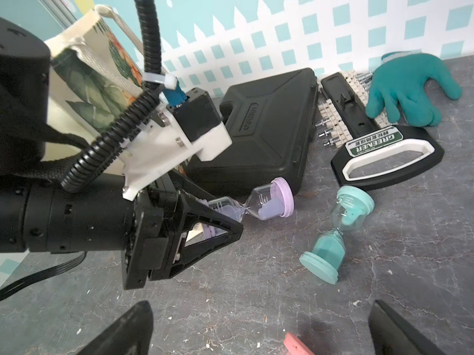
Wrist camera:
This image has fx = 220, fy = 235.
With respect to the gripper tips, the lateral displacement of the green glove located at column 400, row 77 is 21.8 cm to the right.
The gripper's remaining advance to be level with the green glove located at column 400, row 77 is 33.2 cm.
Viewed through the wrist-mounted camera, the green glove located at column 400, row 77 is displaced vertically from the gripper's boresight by 8.2 cm up.
